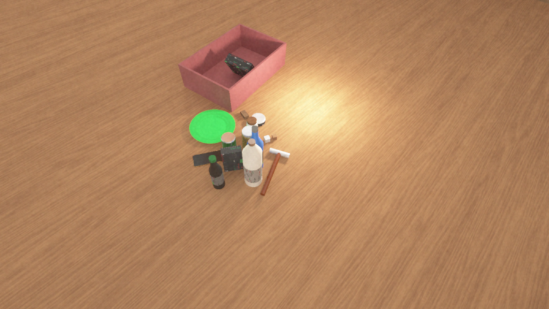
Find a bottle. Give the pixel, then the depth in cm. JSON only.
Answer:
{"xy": [216, 173], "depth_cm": 118.5}

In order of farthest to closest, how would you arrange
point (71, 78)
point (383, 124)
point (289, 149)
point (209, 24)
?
1. point (209, 24)
2. point (71, 78)
3. point (383, 124)
4. point (289, 149)

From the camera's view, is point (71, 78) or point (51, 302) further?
point (71, 78)

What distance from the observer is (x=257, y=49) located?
1.95m

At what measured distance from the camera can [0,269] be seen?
105.1 cm

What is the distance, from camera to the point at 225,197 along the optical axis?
50.16 inches

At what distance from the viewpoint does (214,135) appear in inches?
58.69

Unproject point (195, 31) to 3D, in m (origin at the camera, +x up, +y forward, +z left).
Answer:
(0.989, 2.115, 0.634)

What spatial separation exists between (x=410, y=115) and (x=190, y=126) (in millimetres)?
1347

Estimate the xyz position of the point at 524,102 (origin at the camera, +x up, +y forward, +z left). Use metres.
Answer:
(0.354, 1.777, -1.693)

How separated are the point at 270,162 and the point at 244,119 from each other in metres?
0.34

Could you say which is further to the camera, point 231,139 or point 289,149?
point 289,149

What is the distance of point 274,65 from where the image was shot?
70.12 inches

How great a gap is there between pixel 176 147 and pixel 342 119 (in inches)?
38.89

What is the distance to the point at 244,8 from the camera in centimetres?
236.3

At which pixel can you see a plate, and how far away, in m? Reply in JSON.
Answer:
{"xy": [211, 125], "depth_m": 1.533}

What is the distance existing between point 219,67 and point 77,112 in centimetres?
91.0

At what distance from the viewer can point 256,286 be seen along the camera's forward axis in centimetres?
105.3

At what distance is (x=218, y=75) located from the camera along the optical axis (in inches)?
71.06

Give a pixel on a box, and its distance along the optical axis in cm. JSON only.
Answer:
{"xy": [232, 158], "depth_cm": 127.7}
